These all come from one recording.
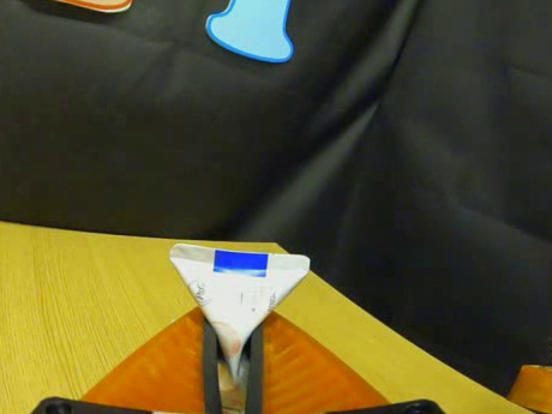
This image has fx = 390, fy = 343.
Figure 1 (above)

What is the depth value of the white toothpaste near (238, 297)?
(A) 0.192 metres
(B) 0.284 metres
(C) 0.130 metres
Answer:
C
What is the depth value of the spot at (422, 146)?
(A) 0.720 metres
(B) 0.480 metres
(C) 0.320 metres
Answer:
A
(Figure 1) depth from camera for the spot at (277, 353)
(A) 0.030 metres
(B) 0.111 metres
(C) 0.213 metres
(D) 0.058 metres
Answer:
B
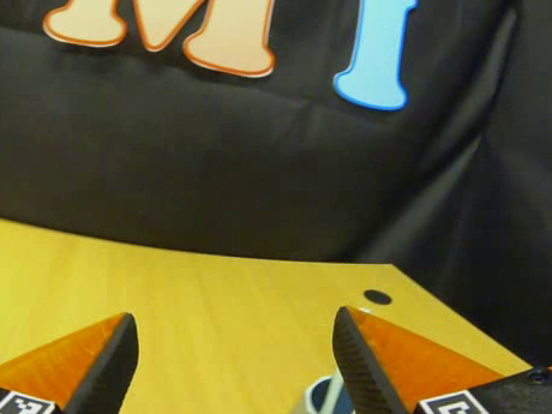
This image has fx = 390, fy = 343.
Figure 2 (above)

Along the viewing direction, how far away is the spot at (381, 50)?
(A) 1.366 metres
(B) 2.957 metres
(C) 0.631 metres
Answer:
C
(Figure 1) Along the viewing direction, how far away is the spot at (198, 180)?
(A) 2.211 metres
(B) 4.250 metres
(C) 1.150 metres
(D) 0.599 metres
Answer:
D
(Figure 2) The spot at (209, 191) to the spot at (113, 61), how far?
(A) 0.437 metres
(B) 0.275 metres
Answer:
B
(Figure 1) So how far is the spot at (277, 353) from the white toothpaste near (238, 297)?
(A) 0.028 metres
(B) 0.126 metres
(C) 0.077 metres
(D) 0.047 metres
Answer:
A
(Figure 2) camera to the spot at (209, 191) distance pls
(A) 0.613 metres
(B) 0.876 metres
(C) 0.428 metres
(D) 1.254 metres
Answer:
A
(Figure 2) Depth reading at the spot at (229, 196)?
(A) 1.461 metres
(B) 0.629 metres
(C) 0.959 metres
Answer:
B
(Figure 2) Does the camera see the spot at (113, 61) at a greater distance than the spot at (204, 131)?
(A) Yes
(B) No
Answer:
B
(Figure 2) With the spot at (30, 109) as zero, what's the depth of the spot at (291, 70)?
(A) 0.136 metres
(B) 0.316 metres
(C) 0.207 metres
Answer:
A
